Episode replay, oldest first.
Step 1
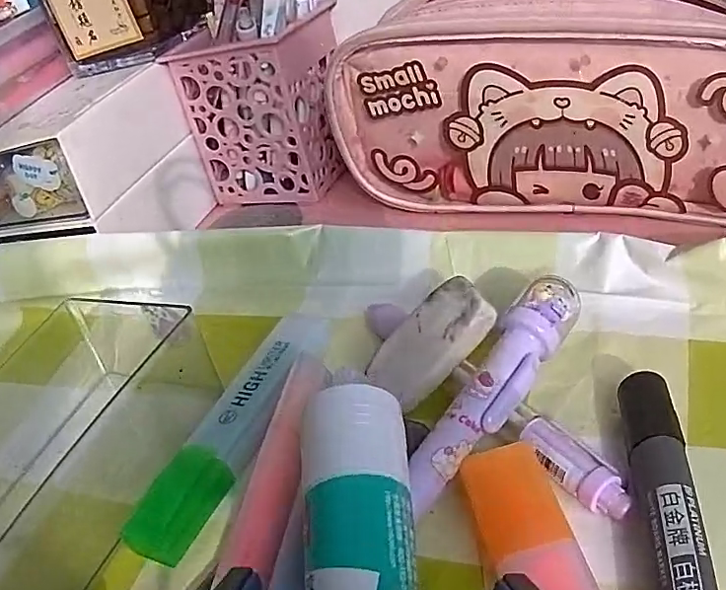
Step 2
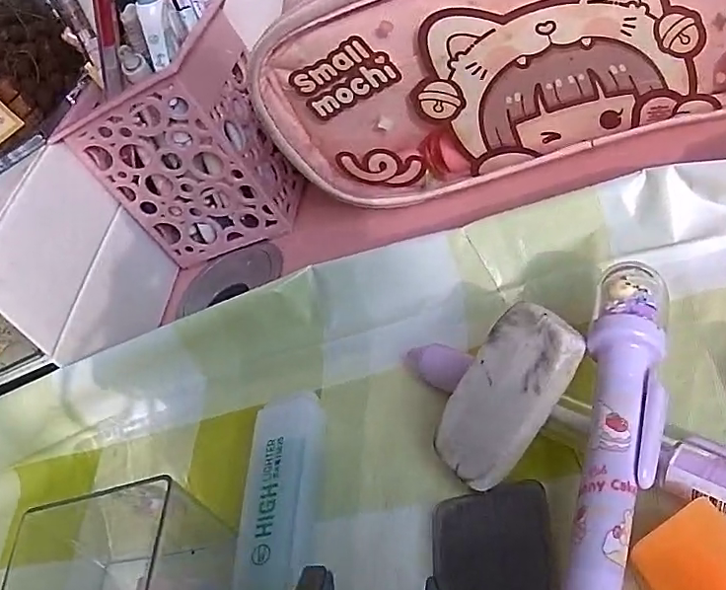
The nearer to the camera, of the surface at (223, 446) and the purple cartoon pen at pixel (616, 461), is the purple cartoon pen at pixel (616, 461).
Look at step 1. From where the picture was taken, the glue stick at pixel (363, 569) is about sixteen centimetres away.
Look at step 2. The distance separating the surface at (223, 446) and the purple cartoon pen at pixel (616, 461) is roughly fifteen centimetres.
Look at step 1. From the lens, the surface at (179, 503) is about twenty-two centimetres away.
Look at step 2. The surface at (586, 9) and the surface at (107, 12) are eighteen centimetres apart.
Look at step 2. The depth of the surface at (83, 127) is thirty centimetres.
